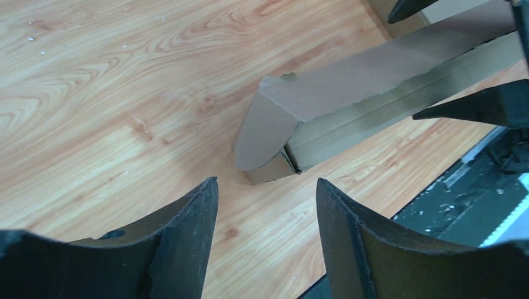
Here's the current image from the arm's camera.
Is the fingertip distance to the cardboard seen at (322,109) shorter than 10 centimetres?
Yes
